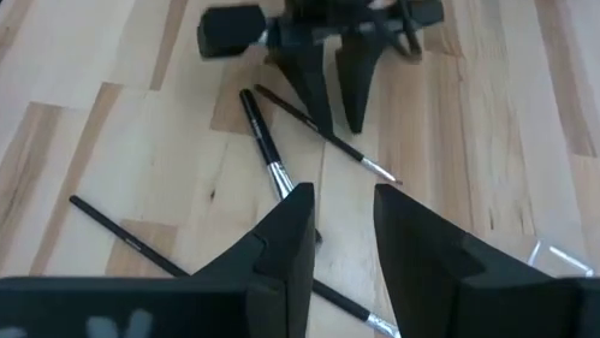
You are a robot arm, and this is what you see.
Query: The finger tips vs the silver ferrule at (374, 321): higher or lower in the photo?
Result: Higher.
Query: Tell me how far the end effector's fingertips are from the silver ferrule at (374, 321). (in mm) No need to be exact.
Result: 178 mm.
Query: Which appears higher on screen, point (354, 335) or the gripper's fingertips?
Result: The gripper's fingertips.
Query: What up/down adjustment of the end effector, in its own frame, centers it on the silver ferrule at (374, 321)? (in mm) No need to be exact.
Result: 147 mm down.
